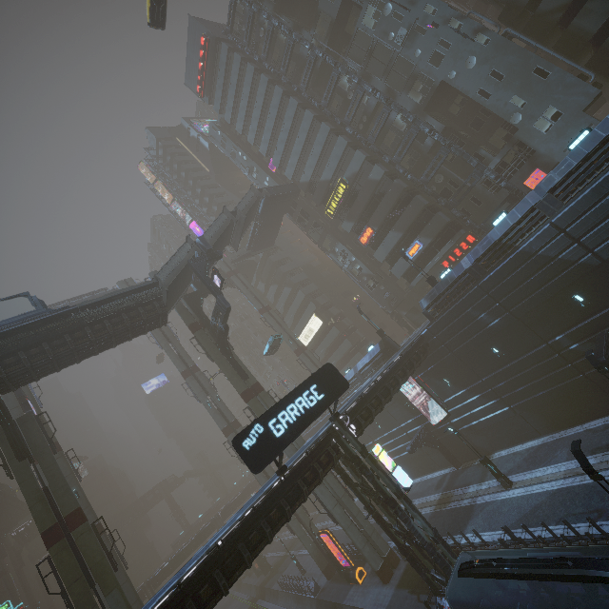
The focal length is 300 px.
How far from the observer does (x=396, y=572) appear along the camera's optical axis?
24.4 metres

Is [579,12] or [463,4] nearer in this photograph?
[579,12]

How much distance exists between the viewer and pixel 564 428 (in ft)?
75.5

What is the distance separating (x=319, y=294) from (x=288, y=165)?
2285 centimetres

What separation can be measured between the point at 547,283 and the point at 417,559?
1976 cm

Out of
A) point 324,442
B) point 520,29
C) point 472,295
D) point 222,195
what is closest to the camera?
point 324,442

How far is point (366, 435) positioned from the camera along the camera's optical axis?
39.2 metres

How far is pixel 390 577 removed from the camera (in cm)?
2408

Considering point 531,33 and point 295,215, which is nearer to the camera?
point 531,33

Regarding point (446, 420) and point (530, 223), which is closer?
point (530, 223)

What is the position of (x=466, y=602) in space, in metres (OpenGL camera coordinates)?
(6.42, -11.81, -12.05)

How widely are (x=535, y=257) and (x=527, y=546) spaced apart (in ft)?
55.0

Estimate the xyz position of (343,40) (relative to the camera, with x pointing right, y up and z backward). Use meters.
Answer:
(4.71, 31.49, -36.31)

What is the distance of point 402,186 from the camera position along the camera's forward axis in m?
33.7

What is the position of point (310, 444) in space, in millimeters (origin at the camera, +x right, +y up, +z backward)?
(351, -7966, -17281)

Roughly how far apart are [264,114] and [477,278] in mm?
37088

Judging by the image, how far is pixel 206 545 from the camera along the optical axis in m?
15.2

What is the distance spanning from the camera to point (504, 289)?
2194cm

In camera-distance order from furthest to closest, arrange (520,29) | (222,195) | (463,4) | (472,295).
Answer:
(222,195) → (463,4) → (520,29) → (472,295)

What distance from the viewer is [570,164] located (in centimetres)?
1777

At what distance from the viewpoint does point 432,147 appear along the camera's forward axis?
109 ft

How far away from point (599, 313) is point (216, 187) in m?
65.1

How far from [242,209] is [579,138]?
3138 cm
